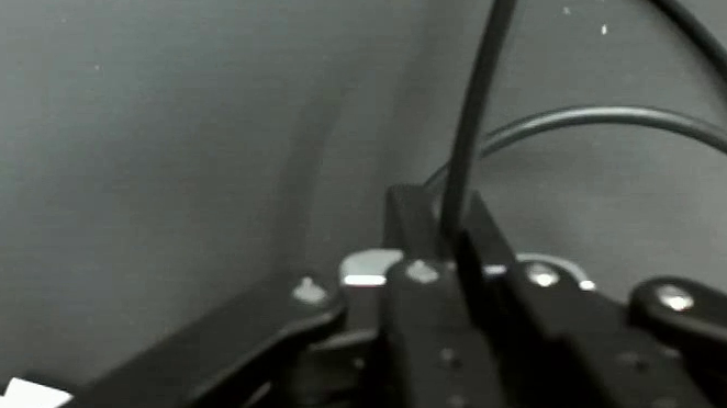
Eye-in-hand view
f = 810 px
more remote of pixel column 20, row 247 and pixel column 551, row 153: Pixel column 551, row 153.
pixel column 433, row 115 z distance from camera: 231 mm.
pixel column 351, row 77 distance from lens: 223 mm.
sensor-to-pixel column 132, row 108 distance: 208 mm.
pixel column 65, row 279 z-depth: 209 mm.
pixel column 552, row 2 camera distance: 236 mm.
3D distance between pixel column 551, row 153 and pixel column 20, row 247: 152 mm.
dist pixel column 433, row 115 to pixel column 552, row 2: 49 mm.
